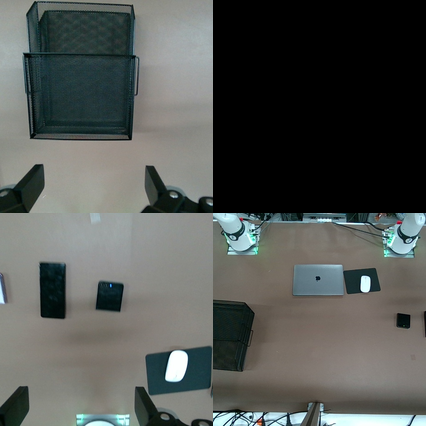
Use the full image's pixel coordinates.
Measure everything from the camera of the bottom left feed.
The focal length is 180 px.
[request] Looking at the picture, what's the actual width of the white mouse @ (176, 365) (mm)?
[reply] 61 mm
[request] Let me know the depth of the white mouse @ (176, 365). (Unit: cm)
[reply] 55.6 cm
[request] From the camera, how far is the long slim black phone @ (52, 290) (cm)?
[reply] 50.1 cm
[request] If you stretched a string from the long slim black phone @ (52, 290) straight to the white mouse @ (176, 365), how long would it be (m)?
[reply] 0.436 m
